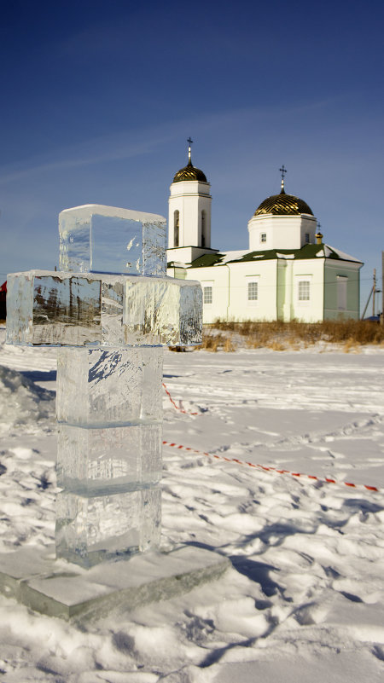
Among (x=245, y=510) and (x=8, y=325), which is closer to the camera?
(x=8, y=325)

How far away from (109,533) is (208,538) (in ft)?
3.22

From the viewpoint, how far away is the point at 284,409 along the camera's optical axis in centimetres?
905

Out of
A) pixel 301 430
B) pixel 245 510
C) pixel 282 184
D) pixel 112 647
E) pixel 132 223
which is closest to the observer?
pixel 112 647

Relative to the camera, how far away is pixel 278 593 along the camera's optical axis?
9.33 ft

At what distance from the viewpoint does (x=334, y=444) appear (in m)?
6.52

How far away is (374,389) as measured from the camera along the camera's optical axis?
38.5 ft

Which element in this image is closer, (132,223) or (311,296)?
(132,223)

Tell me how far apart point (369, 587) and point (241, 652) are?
949 millimetres

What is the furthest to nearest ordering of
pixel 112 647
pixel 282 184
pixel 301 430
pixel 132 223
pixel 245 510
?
pixel 282 184 > pixel 301 430 > pixel 245 510 > pixel 132 223 > pixel 112 647

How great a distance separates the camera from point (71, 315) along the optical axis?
2.60 metres

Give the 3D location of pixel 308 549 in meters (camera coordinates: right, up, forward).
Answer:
(0.65, -1.16, 3.42)

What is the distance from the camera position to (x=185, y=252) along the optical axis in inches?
1661

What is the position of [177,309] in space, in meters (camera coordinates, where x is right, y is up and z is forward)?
(-0.06, 0.14, 2.80)

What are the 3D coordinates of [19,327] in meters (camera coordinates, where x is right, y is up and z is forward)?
(-0.72, 0.06, 2.58)

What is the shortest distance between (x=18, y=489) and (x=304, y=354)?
17976 millimetres

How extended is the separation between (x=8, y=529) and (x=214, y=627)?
1.63m

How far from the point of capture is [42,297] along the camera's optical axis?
8.32 ft

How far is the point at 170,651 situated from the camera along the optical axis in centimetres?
227

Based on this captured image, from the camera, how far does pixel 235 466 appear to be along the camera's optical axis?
5430 mm

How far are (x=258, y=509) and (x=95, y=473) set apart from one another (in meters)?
1.80

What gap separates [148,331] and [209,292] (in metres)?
37.5

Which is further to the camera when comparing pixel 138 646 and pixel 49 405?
pixel 49 405
